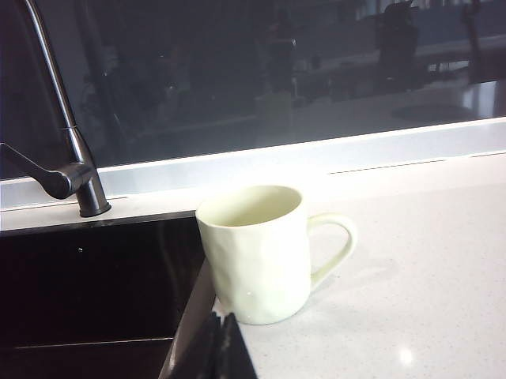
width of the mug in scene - 11.9 cm.
